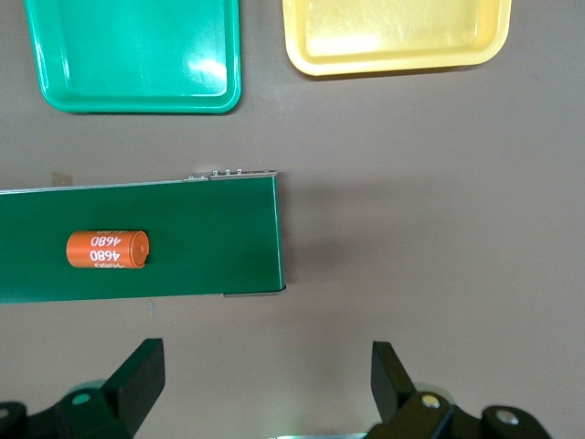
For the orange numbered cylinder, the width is 4.4 centimetres.
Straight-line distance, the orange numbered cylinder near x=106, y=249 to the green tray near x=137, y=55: 25.0 centimetres.
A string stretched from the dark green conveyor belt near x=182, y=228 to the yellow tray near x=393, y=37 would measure 35.8 centimetres.
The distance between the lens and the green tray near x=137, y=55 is 45.1 centimetres.
